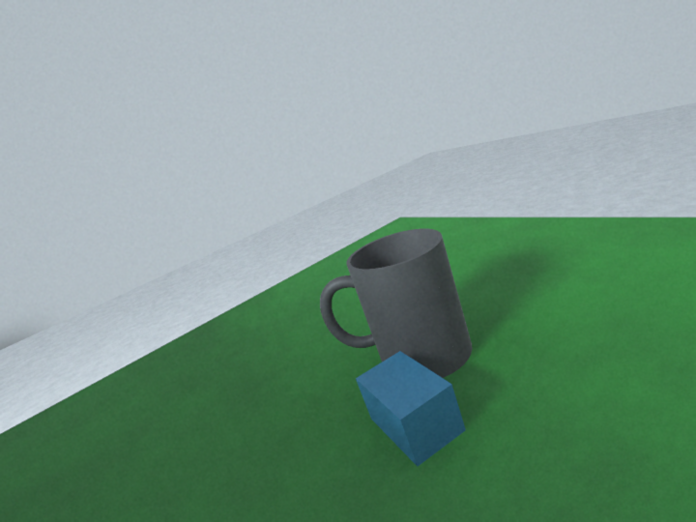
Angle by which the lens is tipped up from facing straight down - 72°
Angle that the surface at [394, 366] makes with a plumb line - 90°
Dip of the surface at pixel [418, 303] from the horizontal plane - 90°
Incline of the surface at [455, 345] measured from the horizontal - 90°
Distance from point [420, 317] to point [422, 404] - 6.9 centimetres
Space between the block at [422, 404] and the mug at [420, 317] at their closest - 0.8 centimetres
